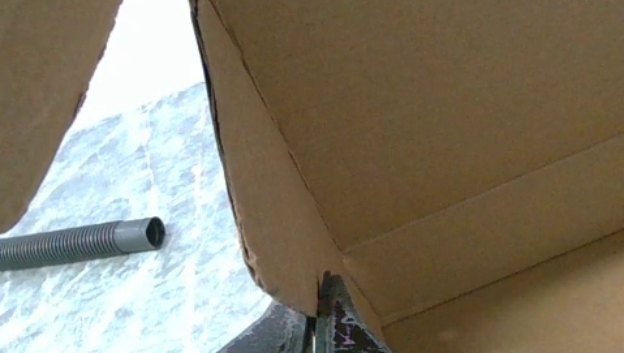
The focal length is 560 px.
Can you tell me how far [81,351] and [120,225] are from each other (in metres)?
0.092

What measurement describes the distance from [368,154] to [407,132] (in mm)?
13

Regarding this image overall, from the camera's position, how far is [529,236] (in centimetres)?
24.1

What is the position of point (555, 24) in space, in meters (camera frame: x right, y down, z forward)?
(0.066, -0.041, 0.150)

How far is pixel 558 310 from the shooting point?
252 millimetres

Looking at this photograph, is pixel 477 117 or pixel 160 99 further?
pixel 160 99

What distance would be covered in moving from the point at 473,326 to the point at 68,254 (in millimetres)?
305

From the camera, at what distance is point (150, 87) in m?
0.614

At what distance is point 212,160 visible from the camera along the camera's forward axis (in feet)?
1.572

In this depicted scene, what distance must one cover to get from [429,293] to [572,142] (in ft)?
0.316

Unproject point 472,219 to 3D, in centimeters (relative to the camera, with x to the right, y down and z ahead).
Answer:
(6.3, 1.7, 21.7)

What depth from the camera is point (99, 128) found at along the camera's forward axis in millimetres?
606

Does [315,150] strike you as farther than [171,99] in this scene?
No

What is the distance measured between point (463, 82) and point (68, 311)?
13.18 inches

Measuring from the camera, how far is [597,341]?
23.7 centimetres

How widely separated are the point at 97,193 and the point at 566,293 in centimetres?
39.8

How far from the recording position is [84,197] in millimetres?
506

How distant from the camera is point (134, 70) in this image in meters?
0.602

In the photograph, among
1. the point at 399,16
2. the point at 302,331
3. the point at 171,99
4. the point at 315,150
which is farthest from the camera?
the point at 171,99

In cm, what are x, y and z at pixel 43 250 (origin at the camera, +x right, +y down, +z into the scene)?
(-20.0, 5.6, 42.9)

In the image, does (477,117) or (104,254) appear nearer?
(477,117)

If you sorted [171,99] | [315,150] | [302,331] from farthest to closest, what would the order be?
[171,99]
[315,150]
[302,331]

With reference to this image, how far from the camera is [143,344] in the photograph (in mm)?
341
